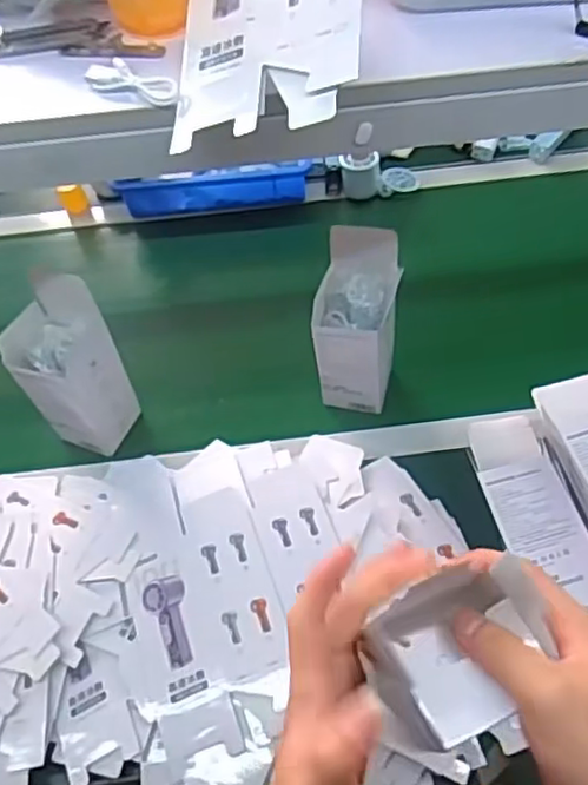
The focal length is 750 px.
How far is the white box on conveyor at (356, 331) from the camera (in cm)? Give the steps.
Endpoints: (363, 226), (345, 409)
Physical span ≈ 20.5 cm
Span in pixels = √((363 - 345)² + (409 - 226)²) = 184 px
Distance = focal length × physical span / span in pixels = 750 × 20.5 / 184 = 83.6 cm
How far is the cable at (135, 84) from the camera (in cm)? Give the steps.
Endpoints: (85, 71), (178, 95)
Physical span ≈ 6.5 cm
Span in pixels = √((178 - 85)² + (95 - 71)²) = 96 px
Distance = focal length × physical span / span in pixels = 750 × 6.5 / 96 = 50.8 cm
